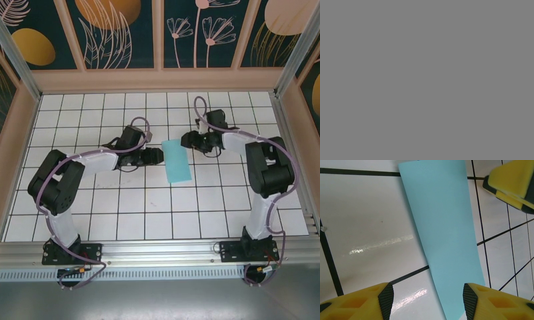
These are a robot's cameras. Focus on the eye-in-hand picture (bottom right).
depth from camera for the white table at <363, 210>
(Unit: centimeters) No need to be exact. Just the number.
11
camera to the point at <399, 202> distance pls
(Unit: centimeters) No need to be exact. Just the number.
13
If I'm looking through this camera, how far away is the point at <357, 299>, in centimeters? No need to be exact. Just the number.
7
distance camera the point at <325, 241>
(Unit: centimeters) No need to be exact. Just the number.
9
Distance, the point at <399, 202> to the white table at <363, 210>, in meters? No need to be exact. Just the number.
0.03
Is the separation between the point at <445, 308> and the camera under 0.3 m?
yes
